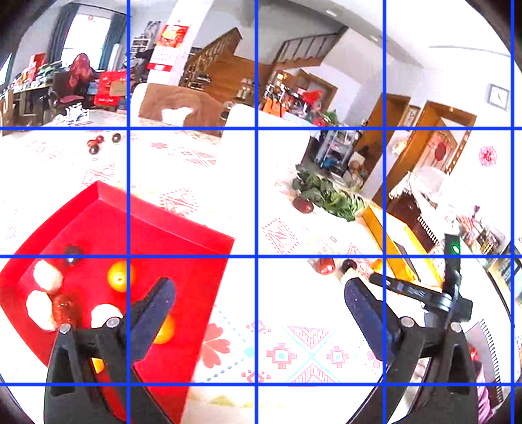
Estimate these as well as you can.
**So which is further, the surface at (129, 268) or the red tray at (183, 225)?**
red tray at (183, 225)

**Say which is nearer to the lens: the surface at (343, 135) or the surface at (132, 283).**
surface at (132, 283)

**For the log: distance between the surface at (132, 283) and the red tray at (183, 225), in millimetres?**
105

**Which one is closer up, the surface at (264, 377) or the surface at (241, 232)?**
surface at (264, 377)

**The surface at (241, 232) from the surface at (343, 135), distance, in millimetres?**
4031

